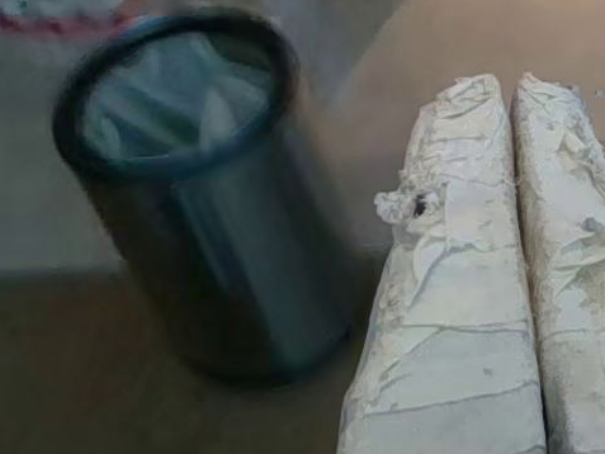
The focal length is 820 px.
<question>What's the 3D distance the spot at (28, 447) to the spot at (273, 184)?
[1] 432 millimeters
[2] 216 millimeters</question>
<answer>[1] 432 millimeters</answer>
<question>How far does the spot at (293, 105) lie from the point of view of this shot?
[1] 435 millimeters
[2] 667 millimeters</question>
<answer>[2] 667 millimeters</answer>
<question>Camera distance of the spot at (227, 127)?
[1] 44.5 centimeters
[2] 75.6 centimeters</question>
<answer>[2] 75.6 centimeters</answer>
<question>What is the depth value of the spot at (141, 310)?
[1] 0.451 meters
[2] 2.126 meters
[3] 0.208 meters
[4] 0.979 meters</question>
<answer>[4] 0.979 meters</answer>
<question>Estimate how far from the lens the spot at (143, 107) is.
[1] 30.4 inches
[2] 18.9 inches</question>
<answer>[1] 30.4 inches</answer>
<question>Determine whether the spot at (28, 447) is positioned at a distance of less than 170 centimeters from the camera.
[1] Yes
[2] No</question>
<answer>[1] Yes</answer>
